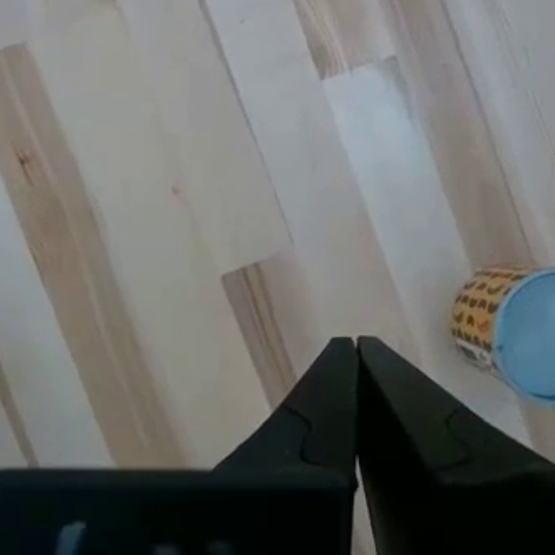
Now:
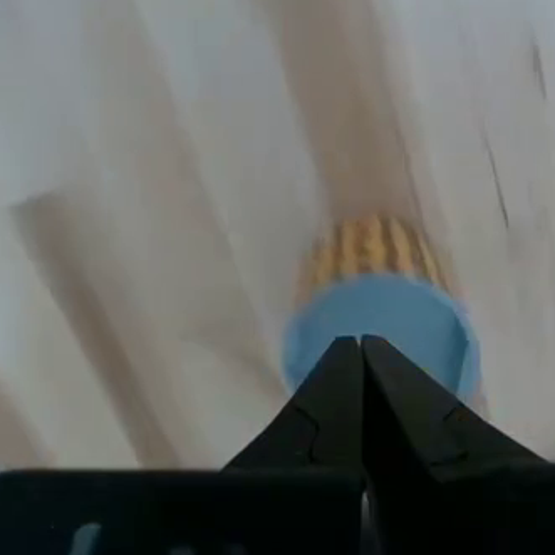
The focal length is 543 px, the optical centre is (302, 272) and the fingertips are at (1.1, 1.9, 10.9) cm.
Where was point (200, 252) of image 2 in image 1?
[374, 302]
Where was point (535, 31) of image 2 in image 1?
out of view
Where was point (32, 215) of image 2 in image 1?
[238, 279]
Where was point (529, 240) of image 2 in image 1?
out of view
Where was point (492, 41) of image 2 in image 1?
out of view
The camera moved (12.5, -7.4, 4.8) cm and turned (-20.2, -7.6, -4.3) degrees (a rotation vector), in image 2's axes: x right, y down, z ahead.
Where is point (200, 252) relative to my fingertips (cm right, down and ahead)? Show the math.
Match in image 1: (374, 302)
Lens distortion: small
With the camera's turn undone = (374, 302) rotated by (20.2, 7.6, 4.3) degrees = (459, 112)
Disparity in x = 459 - 200 = 259 px
Pixels from centre = 459 - 302 = 157 px
Depth = (focal length × move right - pixels from centre × move ahead) / disparity = (543 × 12.5 - 157 × 4.8) / 259 = (6787.5 - 753.6) / 259 = 6033.9 / 259 = 23.3 cm
Right of the camera = (x - centre x) × depth / focal length = (200 - 302) × 23.3 / 543 = -4.4 cm
Down from the camera = (y - centre y) × depth / focal length = (252 - 272) × 23.3 / 543 = -0.9 cm
From the fingertips = (right, down, depth) - fingertips = (-4.4, -0.9, 23.3) - (1.1, 1.9, 10.9) = (-5.5, -2.8, 12.4) cm
Between the fingers? no
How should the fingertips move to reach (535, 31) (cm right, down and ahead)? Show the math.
Match in image 1: out of view, so can't triangulate
Estimated depth ≈ 18.9 cm
Right of the camera = (x - centre x) × depth / focal length = (535 - 302) × 18.9 / 543 = 8.1 cm
Down from the camera = (y - centre y) × depth / focal length = (31 - 272) × 18.9 / 543 = -8.4 cm
From the fingertips = (right, down, depth) - fingertips = (8.1, -8.4, 18.9) - (1.1, 1.9, 10.9) = (7.0, -10.3, 8.0) cm
Between the fingers? no
